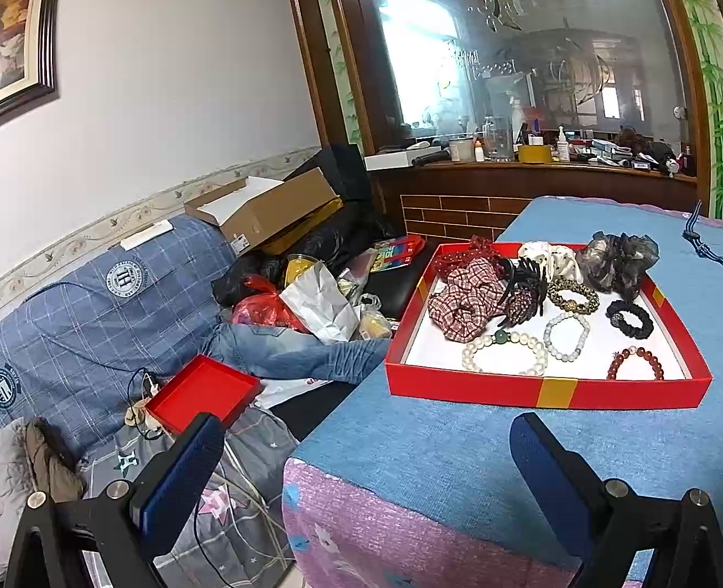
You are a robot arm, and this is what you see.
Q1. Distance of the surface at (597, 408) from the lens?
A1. roughly 19.1cm

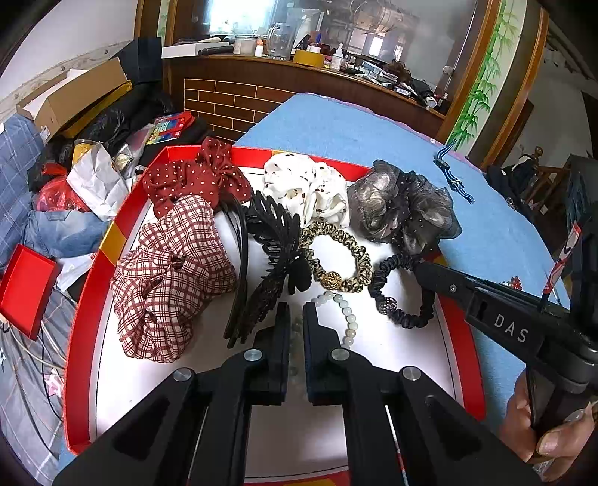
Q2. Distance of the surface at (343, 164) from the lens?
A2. roughly 23.1cm

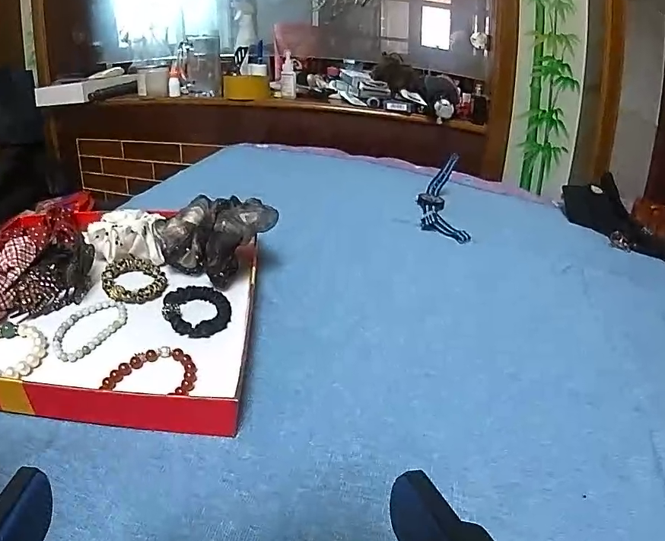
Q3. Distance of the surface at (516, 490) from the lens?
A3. roughly 23.6cm

